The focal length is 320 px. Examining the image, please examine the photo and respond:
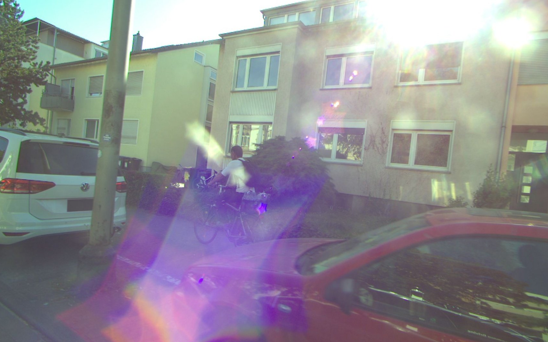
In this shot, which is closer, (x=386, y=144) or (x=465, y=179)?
(x=465, y=179)

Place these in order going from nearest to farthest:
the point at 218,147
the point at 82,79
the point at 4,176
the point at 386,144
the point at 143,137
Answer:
the point at 4,176 < the point at 386,144 < the point at 218,147 < the point at 143,137 < the point at 82,79

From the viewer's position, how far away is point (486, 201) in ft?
24.3

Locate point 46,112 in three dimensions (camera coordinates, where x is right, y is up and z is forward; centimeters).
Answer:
(-2176, 537, 3072)

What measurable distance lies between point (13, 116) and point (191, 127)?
12037 mm

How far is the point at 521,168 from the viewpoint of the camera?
38.2ft

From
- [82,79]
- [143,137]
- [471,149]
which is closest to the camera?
[471,149]

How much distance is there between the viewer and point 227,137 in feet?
51.5

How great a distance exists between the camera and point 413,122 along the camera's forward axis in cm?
1219

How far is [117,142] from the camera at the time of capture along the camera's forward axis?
11.8 feet

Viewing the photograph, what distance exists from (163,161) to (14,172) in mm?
18185

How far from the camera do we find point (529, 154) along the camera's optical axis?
11.5 metres

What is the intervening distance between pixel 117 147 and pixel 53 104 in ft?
87.0

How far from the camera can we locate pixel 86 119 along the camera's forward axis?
24.3 m

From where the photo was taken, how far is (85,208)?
14.5 feet

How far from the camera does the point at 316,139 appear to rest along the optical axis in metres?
14.3

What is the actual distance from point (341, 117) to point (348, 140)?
554 cm

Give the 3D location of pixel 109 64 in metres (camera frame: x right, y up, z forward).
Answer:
(-1.80, 1.12, 3.52)

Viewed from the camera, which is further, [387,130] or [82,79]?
[82,79]

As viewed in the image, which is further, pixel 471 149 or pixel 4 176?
pixel 471 149

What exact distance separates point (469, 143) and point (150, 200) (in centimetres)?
1067

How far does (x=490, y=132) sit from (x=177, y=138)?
18215 millimetres

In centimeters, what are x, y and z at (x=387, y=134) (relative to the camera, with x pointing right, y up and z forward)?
(450, 138, 1263)
